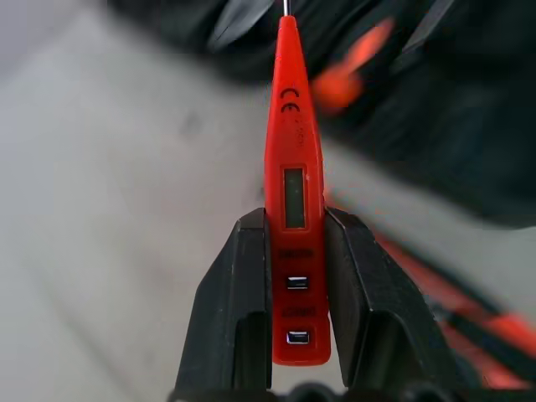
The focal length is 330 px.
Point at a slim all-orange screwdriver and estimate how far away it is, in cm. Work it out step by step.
Pixel: (291, 181)
Endpoints: (265, 184), (323, 181)
Apparent size = √((323 - 265)² + (184 - 181)²) = 58 px
Actual size ≈ 1.5 cm
Distance from the camera = focal length · actual size / apparent size = 330 · 1.5 / 58 = 8.5 cm
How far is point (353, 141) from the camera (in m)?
0.15
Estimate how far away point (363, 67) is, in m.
0.15
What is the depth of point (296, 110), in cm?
8.9
